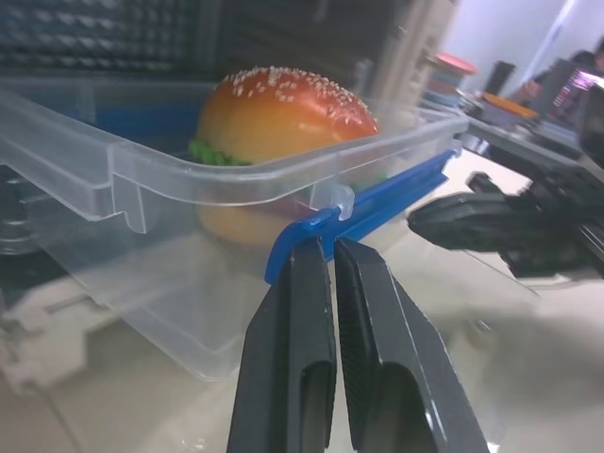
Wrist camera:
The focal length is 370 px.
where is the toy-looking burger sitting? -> in the clear plastic container
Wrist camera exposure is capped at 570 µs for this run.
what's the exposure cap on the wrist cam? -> 570 µs
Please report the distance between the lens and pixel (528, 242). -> approx. 8.1 inches
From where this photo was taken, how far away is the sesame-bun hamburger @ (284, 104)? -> approx. 6.9 inches
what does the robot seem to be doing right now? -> gripping or moving a plastic container
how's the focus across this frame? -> The container and gripper are fairly clear, but the background is blurry.
